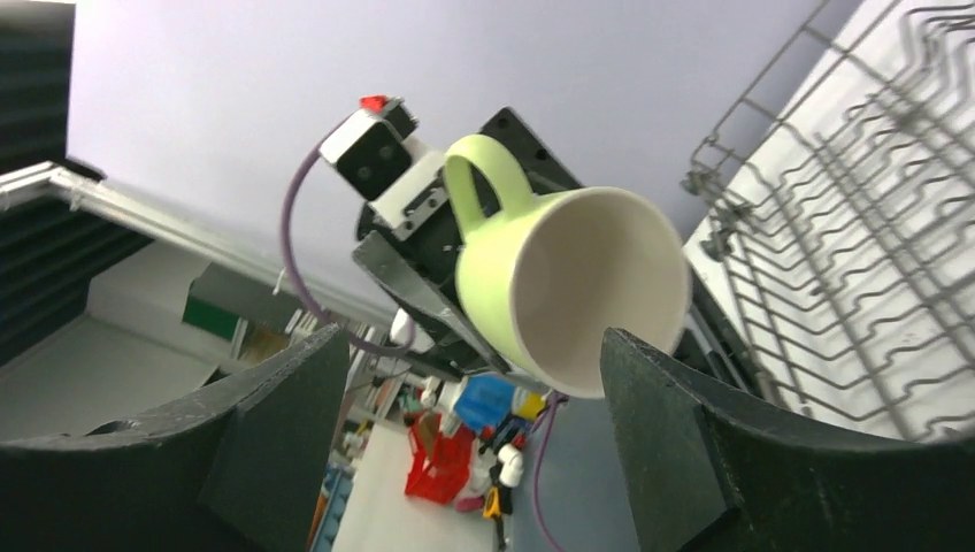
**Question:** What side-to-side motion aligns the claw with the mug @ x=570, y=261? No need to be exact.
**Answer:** Right: 0.04 m

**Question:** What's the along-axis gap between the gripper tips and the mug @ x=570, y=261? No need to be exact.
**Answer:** 0.08 m

